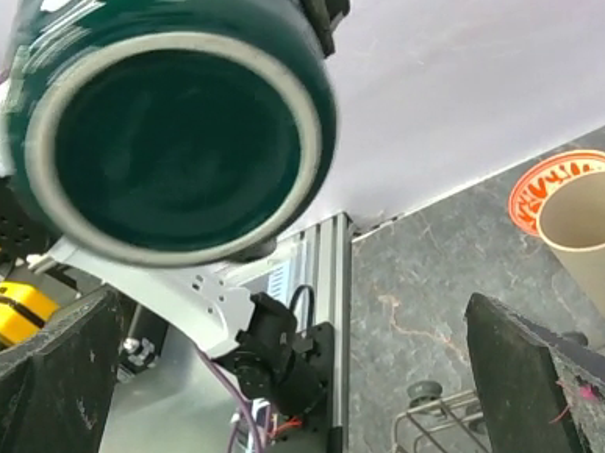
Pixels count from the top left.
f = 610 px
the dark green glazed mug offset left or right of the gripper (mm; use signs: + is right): -29
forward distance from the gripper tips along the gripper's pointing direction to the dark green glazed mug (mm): 35
